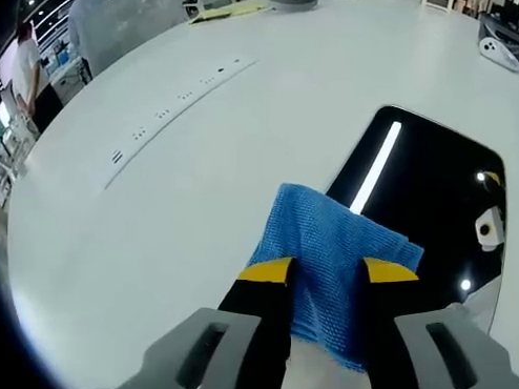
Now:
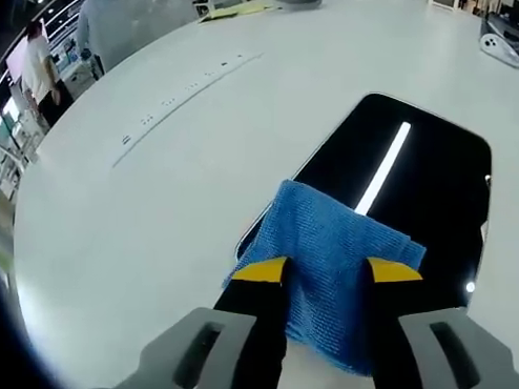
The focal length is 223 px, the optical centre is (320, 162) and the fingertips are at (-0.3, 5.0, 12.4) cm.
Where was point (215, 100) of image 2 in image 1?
[214, 112]
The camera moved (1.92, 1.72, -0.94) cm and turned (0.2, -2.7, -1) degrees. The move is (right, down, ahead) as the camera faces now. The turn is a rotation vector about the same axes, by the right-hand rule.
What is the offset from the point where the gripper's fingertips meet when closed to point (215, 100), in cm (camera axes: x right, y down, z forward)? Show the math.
In image 1: (214, 112)
Lens distortion: too large to triangulate
Depth by eye: about 25.7 cm
Right of the camera: about -13.5 cm
Down from the camera: about -8.0 cm
Offset = (right, down, depth) - fingertips = (-13.5, -8.0, 25.7) - (-0.3, 5.0, 12.4) = (-13.2, -13.0, 13.3) cm
Between the fingers? no
